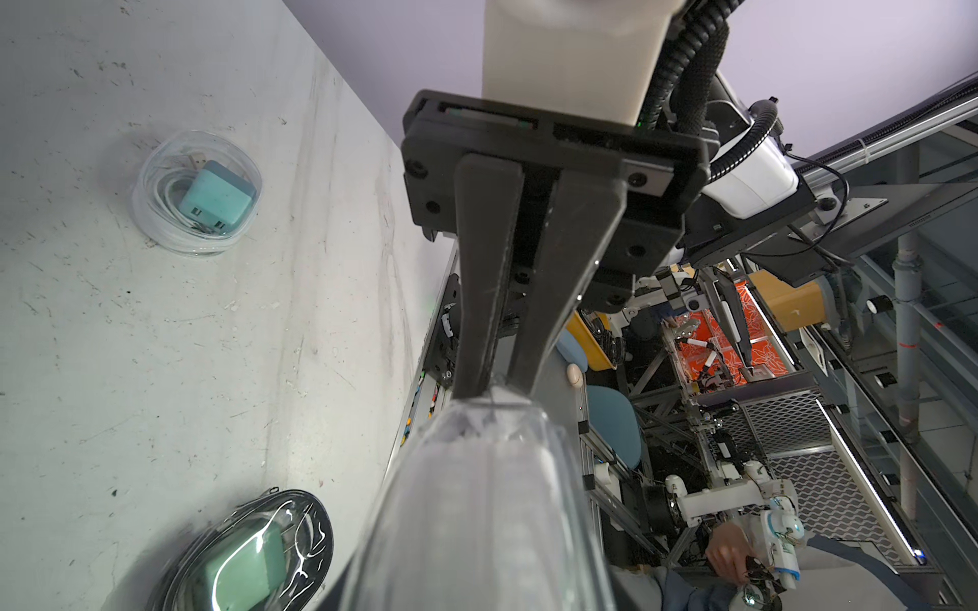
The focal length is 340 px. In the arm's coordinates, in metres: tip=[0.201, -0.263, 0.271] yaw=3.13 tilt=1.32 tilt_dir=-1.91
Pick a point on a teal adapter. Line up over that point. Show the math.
Teal adapter: pixel (219, 198)
Where the gripper would land: (163, 559)
Error right in the picture: about -0.085 m (as if seen from straight overhead; perspective puts the point's pixel right of the landing spot)
Error up in the picture: about 0.228 m
Picture right, in the arm's axes = (cos(yaw), sin(yaw)) = (cos(3.13), sin(3.13)) = (-1.000, 0.012)
Picture up, in the arm's axes = (-sin(yaw), cos(yaw)) = (-0.012, -1.000)
Move = error right * picture right + error up * picture up = -0.085 * (-1.000, 0.012) + 0.228 * (-0.012, -1.000) = (0.082, -0.229) m
Goal = tip + move = (0.201, -0.263) + (0.082, -0.229) = (0.283, -0.492) m
Length of the move = sqrt(0.082^2 + (-0.229)^2) = 0.243 m
Lined up before the move (within 0.02 m)? 0.243 >= 0.02, so no
